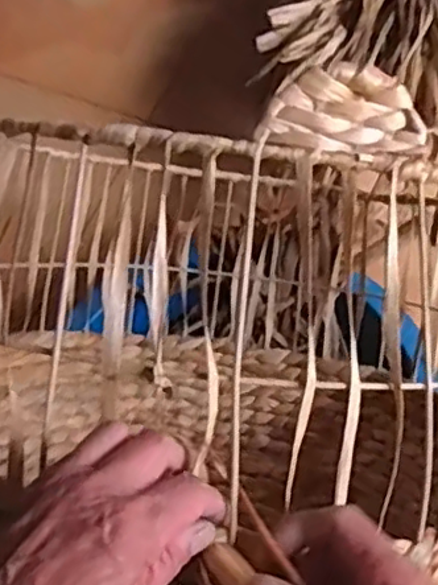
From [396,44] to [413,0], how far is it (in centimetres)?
8.9

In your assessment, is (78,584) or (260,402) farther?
(260,402)

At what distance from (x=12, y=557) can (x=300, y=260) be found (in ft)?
1.990

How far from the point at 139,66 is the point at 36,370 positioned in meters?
0.586

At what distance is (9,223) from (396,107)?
0.471 m

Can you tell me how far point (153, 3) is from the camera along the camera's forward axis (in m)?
1.275

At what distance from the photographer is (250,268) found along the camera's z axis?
2.938 ft

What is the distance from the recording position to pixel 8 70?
116.8 cm

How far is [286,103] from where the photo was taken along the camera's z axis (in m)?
0.381

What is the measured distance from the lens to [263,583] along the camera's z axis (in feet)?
1.111

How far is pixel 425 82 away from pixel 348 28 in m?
0.146

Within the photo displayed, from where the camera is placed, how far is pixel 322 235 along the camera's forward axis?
85.7 cm

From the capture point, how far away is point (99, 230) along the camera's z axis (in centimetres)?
83.1

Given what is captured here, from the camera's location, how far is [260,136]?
0.383m

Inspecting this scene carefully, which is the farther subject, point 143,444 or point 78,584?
point 143,444

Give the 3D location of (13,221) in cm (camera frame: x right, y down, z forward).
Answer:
(-20.3, -6.9, 76.0)

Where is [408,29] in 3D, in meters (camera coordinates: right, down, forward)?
(0.229, -0.315, 0.907)

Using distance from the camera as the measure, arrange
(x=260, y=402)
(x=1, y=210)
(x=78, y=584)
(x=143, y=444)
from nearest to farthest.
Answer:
(x=78, y=584), (x=143, y=444), (x=1, y=210), (x=260, y=402)

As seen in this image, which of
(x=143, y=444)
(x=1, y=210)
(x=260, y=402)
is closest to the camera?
(x=143, y=444)

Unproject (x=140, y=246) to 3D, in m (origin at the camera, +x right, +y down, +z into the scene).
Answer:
(-0.089, -0.051, 0.863)

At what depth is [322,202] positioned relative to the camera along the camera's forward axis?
85.2 centimetres

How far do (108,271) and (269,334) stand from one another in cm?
20.6
